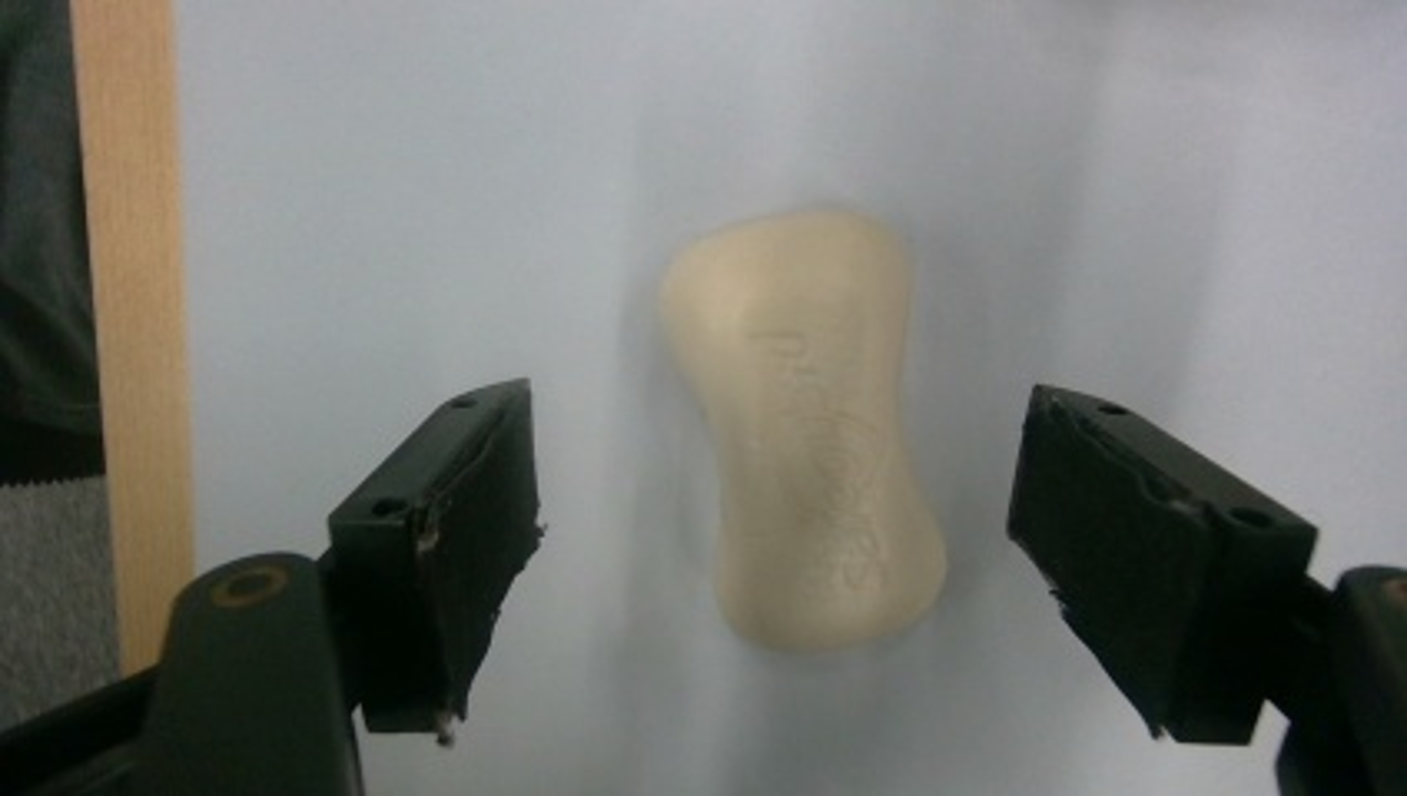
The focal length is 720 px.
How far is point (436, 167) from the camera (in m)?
0.15
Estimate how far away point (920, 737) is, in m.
0.19
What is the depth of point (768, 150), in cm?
15.8
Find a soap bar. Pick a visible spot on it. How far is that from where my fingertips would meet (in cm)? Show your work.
Where the fingertips would meet: pixel (759, 439), depth ≈ 11.2 cm
Soap bar: pixel (784, 296), depth ≈ 13.4 cm
Forward = object depth − fingertip depth = 13.4 − 11.2 = 2.2 cm
Right of the fingertips ≈ 0.6 cm
Down from the fingertips ≈ -2.5 cm
Total distance = √(forward² + right² + down²) = √(2.2² + 0.6² + (-2.5)²) = 3.4 cm
